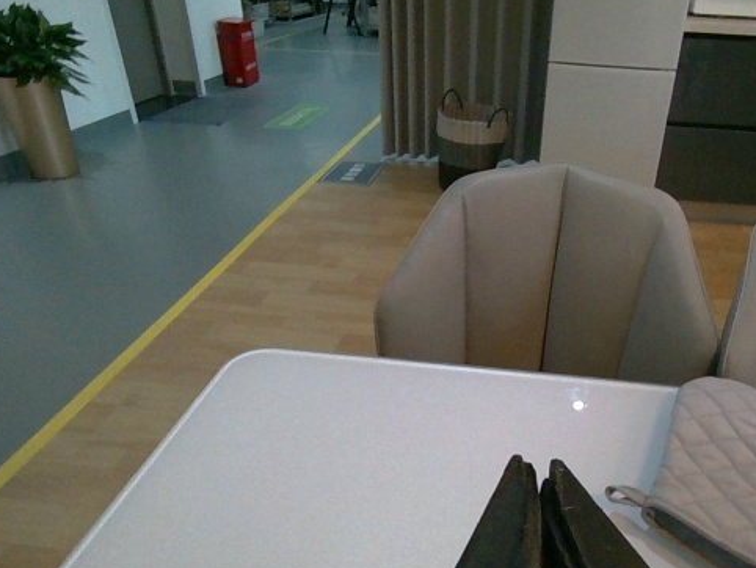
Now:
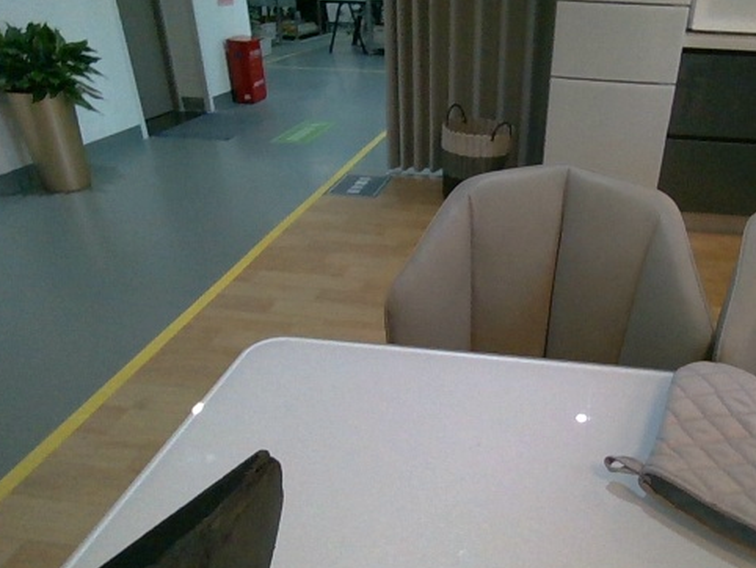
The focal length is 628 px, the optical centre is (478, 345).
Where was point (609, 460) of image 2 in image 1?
[610, 490]
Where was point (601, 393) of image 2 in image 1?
[601, 410]
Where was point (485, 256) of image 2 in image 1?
[480, 261]
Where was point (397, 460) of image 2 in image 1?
[386, 488]
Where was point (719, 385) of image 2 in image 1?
[726, 404]
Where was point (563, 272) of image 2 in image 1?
[562, 277]
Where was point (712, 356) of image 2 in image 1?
[718, 369]
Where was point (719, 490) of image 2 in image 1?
[727, 526]
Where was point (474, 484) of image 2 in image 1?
[467, 515]
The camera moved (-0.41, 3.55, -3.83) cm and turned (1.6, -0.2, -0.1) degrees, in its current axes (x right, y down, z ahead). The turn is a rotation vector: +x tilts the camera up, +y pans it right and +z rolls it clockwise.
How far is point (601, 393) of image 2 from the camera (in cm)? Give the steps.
Match in image 1: (601, 410)
Lens distortion: small
With the camera's turn undone = (601, 410) rotated by (-1.6, 0.2, 0.1) degrees = (604, 428)
Parallax in y = 428 - 393 = 35 px
Pixels from centre = 428 - 345 = 83 px
Depth = (focal length * move down - pixels from centre * move ahead) / parallax = (628 * 3.55 - 83 * (-3.83)) / 35 = (2229.4 - (-317.89)) / 35 = 2547.29 / 35 = 72.8 cm
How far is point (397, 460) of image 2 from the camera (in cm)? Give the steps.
Match in image 1: (386, 488)
Lens distortion: small
With the camera's turn undone = (386, 488) rotated by (-1.6, 0.2, 0.1) degrees = (387, 506)
Parallax in y = 506 - 460 = 46 px
Pixels from centre = 506 - 345 = 161 px
Depth = (focal length * move down - pixels from centre * move ahead) / parallax = (628 * 3.55 - 161 * (-3.83)) / 46 = (2229.4 - (-616.63)) / 46 = 2846.03 / 46 = 61.9 cm
